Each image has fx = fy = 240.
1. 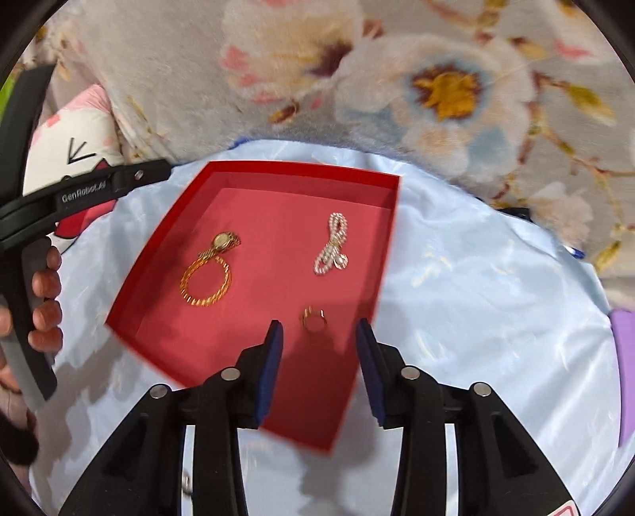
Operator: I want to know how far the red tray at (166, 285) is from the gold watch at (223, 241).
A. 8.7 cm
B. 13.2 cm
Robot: A.
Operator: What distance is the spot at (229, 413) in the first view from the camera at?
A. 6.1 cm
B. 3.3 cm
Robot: A.
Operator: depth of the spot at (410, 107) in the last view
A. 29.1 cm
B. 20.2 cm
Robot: B.
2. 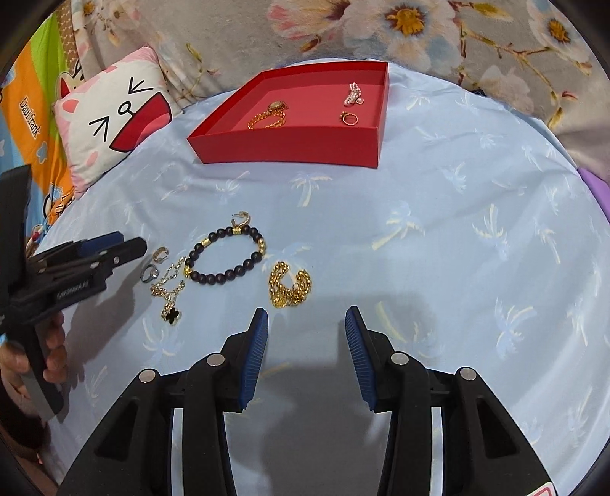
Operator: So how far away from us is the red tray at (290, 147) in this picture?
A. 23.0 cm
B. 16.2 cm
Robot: A.
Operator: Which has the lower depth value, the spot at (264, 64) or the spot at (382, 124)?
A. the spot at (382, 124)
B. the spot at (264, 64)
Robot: A.
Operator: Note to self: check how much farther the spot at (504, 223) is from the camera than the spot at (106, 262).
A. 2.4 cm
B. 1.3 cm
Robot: A.
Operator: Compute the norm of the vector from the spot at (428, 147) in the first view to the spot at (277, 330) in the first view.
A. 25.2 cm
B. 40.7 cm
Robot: A.
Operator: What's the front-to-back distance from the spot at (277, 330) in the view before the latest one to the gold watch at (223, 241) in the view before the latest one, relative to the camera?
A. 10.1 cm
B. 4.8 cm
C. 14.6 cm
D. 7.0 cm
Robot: C.
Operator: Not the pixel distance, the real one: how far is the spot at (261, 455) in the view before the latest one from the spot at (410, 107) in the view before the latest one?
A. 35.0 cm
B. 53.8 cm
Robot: A.
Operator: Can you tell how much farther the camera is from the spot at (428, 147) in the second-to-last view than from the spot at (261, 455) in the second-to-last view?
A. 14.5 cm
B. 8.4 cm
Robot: B.
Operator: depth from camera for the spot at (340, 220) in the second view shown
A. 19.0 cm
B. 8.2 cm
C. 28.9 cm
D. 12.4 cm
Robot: A.
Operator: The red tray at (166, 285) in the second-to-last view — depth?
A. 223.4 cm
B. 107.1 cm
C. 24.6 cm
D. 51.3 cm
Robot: C.
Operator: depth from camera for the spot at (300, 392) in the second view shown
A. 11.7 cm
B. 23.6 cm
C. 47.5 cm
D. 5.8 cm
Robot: A.
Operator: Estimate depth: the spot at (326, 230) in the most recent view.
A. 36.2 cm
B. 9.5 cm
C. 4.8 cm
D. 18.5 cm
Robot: D.
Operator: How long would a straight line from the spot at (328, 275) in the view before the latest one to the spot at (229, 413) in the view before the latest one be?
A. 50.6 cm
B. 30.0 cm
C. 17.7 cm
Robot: C.
